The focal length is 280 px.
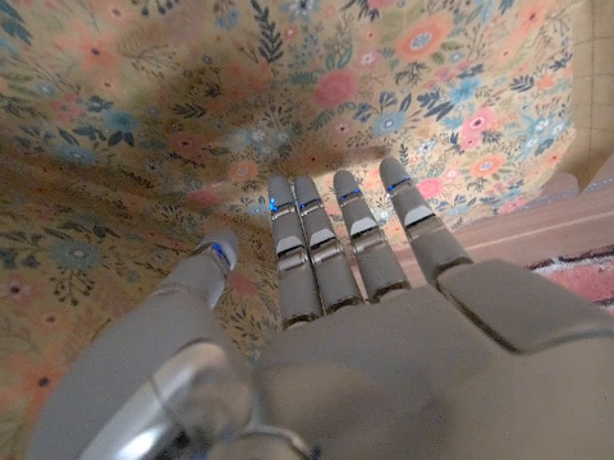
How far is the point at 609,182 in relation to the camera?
0.942 ft

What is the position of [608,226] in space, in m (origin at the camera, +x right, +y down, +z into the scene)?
(0.417, -0.004, 0.401)

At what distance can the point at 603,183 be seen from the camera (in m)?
0.29

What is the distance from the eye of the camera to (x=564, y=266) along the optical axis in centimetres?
50.2

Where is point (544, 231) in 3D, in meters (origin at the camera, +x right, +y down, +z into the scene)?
(0.320, 0.003, 0.390)

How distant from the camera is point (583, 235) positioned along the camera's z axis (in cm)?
41.8

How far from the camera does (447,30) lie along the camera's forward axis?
0.13 m

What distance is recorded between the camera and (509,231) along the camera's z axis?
37.4 cm

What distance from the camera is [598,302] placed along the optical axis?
472 mm

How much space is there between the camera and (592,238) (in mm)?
434

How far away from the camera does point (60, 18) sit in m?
0.11
